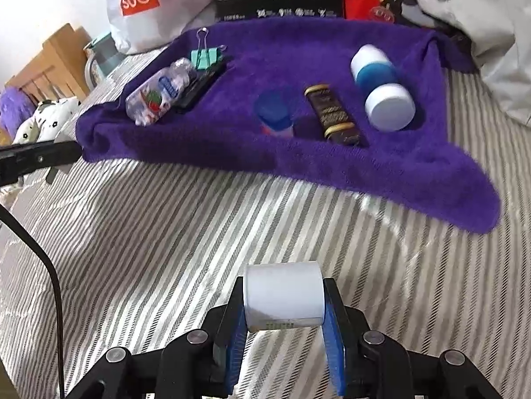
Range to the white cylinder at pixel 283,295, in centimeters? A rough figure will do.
About 10 cm from the camera.

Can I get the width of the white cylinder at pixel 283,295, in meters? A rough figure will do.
Probably around 0.03 m.

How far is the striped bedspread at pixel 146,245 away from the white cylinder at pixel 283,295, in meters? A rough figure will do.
About 0.14 m.

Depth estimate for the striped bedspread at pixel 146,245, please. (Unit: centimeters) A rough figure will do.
Somewhere near 19 cm.

